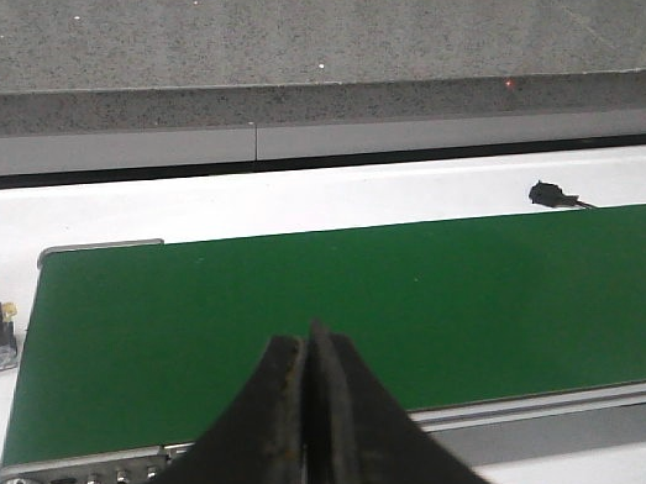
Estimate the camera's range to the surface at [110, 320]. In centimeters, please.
35.9 cm
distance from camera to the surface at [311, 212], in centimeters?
55.5 cm
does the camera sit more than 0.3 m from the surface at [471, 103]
yes
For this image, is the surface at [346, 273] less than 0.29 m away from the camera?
no
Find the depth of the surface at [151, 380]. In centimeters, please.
33.1 cm
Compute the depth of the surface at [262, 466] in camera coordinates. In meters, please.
0.071 m
